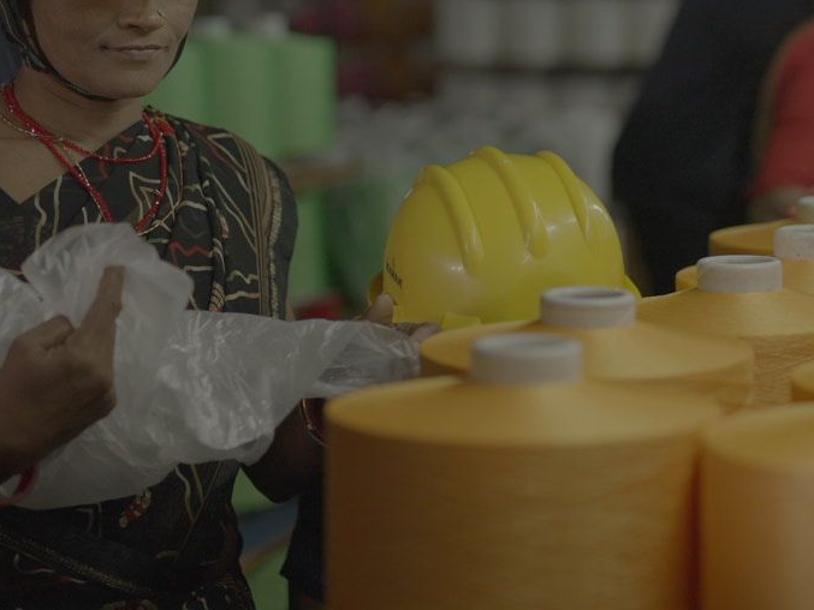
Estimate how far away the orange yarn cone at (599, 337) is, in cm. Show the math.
Edge pixels: (425, 343), (755, 381)
Actual span: about 27.3 cm
Span in the image = sqrt((755 - 425)^2 + (381 - 343)^2) = 332 px
Focal length: about 1630 px
Distance = focal length * actual span / span in the image = 1630 * 27.3 / 332 = 134.0 cm
